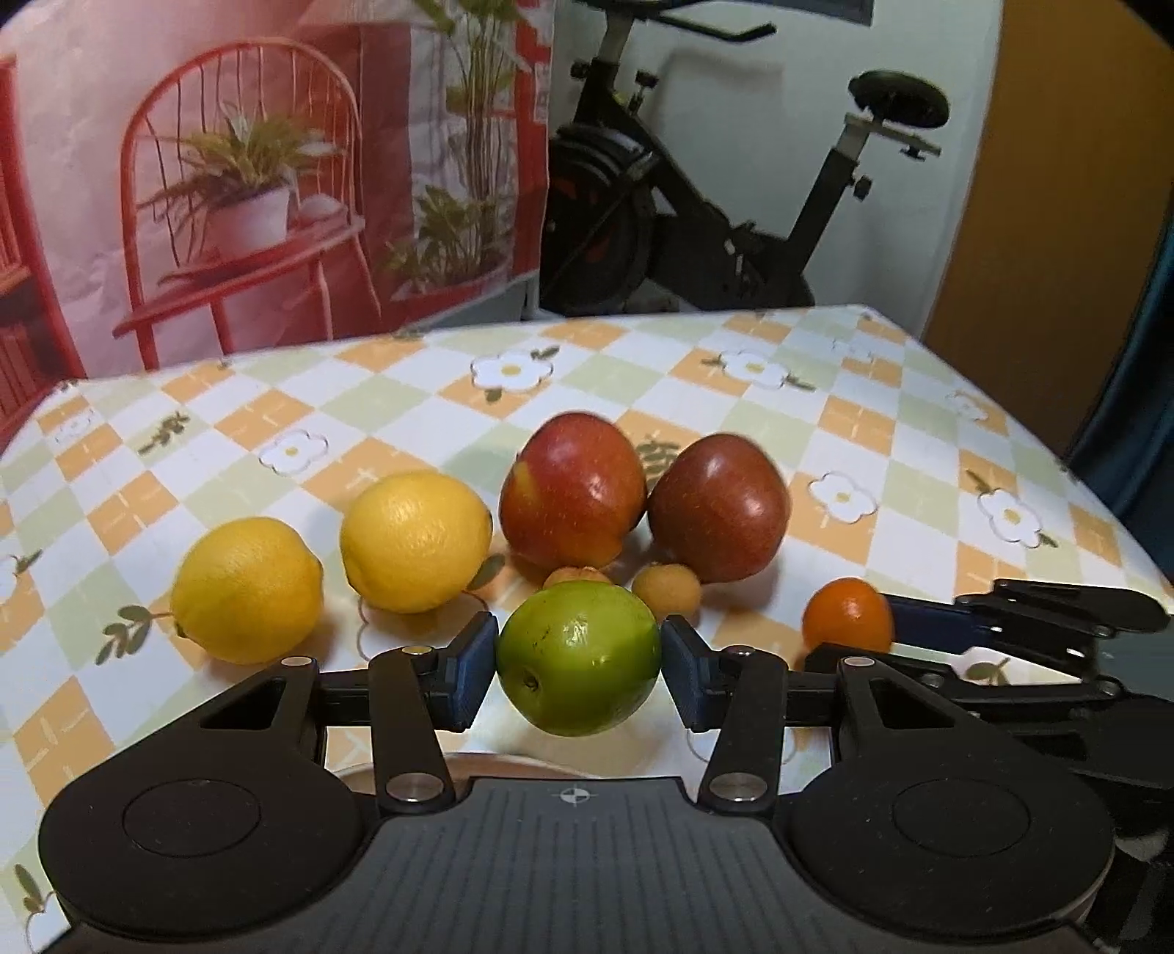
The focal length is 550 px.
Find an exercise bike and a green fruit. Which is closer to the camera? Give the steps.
Exercise bike: pixel (661, 221), depth ≈ 115.2 cm
Green fruit: pixel (580, 646), depth ≈ 13.1 cm
Depths: 13.1 < 115.2
Closer: green fruit
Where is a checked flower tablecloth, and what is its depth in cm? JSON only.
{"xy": [844, 412], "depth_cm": 35.4}
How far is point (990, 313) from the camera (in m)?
0.59
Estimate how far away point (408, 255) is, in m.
0.92
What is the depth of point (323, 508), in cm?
26.2
